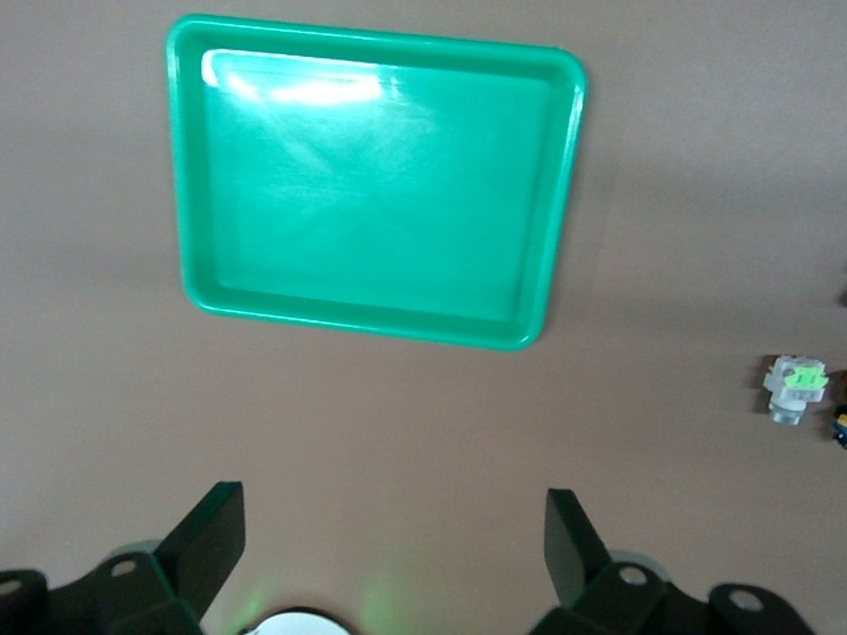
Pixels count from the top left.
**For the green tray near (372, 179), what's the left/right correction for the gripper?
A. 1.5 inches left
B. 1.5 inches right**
A

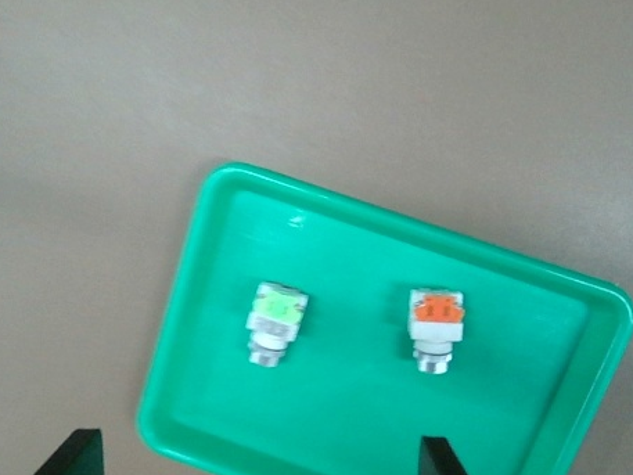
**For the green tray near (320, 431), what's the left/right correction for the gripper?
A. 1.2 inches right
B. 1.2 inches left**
A

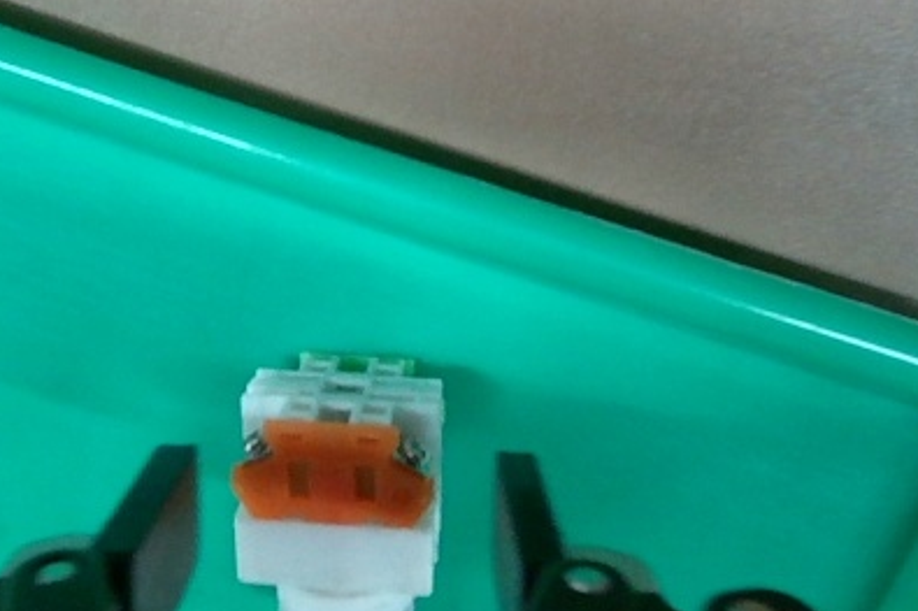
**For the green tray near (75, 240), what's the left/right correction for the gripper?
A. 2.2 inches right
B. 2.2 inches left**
B

